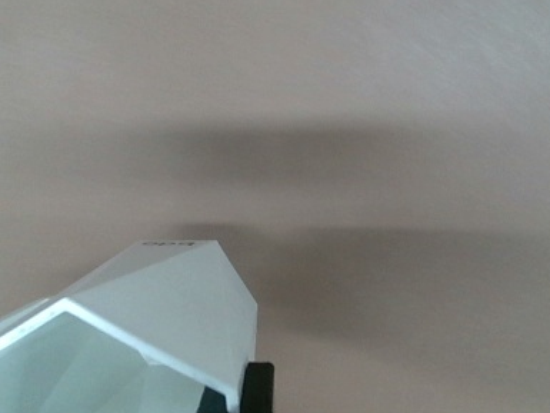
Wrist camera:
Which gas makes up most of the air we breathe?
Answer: Nitrogen
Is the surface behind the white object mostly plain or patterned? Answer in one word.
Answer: Plain
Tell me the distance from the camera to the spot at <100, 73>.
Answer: roughly 28.7 cm
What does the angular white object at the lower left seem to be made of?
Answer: It looks like it is made of smooth, rigid plastic.
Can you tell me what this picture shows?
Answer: A white, faceted object with small dark lettering and a black part beside it sits at the lower left, in front of a plain beige-grey surface with soft shadows.
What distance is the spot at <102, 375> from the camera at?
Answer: roughly 19.8 cm
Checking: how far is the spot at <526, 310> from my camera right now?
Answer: roughly 26.4 cm
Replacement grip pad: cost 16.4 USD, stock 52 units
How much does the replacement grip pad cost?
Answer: The replacement grip pad costs 16.4 USD.
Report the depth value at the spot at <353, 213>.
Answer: roughly 27.3 cm
